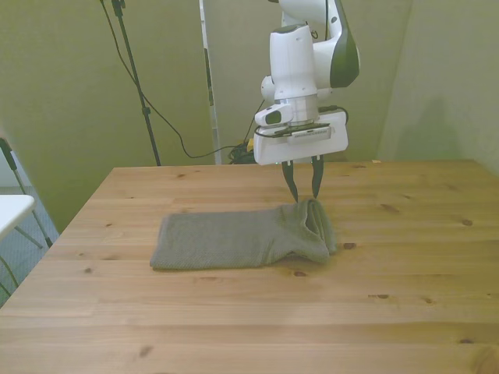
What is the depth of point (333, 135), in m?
0.636
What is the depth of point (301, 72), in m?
0.565
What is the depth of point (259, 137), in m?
0.606
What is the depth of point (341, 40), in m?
0.624
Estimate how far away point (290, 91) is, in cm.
57.8
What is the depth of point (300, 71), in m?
0.564
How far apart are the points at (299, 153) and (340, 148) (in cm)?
8.9
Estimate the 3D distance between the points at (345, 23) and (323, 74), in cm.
12.8
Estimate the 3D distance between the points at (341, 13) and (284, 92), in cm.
24.7
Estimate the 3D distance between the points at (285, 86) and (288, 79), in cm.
1.3
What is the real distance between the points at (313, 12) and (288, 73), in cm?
26.1
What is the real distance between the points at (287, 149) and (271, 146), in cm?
3.4
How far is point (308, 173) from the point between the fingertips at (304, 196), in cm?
5.3
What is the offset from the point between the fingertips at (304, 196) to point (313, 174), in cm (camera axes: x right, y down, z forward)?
1.4, -4.9, -2.4
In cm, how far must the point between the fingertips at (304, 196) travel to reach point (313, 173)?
5.8
